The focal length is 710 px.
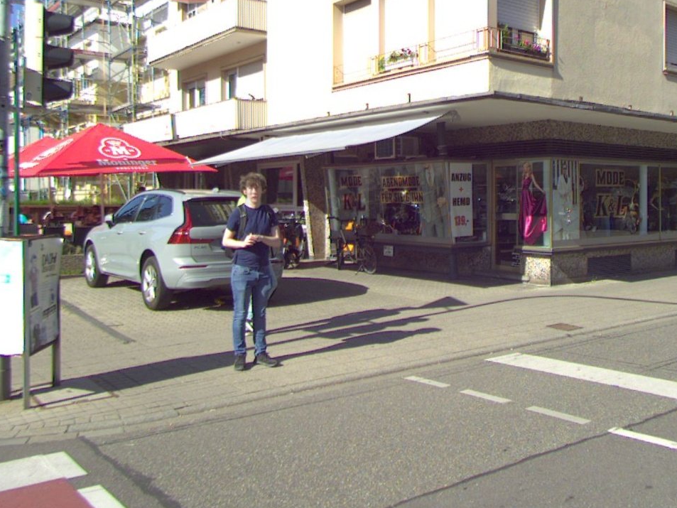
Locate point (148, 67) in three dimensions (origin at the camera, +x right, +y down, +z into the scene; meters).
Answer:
(-7.44, -7.07, 27.77)

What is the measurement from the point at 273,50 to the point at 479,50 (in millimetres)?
6901

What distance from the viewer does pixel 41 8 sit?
5736 mm

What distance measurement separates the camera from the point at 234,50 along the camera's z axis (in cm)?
2181

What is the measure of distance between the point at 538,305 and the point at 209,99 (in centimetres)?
1610

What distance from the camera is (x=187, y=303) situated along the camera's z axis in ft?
34.4

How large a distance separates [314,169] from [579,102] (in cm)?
832

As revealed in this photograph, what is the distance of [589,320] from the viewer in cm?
902

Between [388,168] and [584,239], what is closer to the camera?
[584,239]

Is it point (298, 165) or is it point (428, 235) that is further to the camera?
point (298, 165)

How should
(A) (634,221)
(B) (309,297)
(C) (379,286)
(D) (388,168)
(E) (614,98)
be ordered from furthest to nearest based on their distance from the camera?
(D) (388,168)
(A) (634,221)
(E) (614,98)
(C) (379,286)
(B) (309,297)

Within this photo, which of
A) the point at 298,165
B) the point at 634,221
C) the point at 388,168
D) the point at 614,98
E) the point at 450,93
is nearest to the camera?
the point at 450,93

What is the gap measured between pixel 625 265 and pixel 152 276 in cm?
896

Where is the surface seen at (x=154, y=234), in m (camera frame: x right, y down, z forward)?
(-2.53, -0.28, 9.91)

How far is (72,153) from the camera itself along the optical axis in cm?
1538

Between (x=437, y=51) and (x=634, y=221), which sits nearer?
(x=437, y=51)

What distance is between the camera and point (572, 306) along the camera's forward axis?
10008 millimetres

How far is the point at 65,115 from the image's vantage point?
29.7m

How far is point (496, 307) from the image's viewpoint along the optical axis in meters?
9.92

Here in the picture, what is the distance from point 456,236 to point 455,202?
3.92ft

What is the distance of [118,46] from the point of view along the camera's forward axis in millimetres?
28767

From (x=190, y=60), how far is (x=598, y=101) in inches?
635

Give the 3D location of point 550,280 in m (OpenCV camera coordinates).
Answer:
(3.75, 0.45, 12.36)
